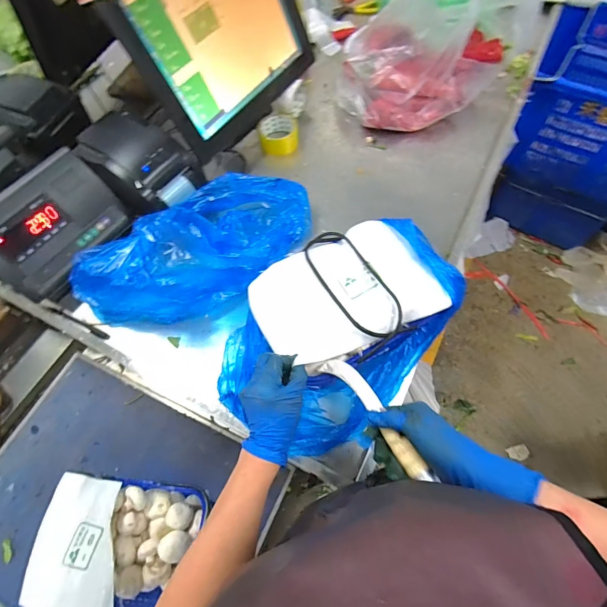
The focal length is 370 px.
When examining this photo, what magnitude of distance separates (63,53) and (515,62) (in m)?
1.113

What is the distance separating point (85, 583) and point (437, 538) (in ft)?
1.872

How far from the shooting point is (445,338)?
148.2 centimetres

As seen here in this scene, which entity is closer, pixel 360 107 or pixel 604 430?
pixel 360 107

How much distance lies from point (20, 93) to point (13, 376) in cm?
70.4

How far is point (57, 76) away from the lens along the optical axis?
2.806 feet

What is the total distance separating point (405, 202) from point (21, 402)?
1081 mm

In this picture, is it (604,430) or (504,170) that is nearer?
(604,430)

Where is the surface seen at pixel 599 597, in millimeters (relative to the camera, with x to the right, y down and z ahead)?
(142, 141, 176)

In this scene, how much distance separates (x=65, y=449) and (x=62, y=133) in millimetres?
694

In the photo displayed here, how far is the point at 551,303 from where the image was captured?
5.048 ft

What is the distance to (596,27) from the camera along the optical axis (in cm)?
127.5

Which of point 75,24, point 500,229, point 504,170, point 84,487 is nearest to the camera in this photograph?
point 84,487

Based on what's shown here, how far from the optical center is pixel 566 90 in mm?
1087

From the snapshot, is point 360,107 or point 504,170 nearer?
point 360,107

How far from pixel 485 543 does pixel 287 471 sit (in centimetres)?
57.8

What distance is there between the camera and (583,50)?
1.324m

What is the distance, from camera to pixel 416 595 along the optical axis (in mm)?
204

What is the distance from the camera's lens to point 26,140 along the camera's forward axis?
0.759 m

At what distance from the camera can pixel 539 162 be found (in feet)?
4.393

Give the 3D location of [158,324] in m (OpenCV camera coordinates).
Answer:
(-0.266, 0.038, 0.673)

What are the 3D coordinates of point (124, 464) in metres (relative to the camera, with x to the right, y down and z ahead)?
(-0.380, 0.342, 0.776)

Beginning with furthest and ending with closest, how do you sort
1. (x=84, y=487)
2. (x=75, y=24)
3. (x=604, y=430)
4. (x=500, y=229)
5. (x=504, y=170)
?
(x=500, y=229), (x=504, y=170), (x=604, y=430), (x=75, y=24), (x=84, y=487)
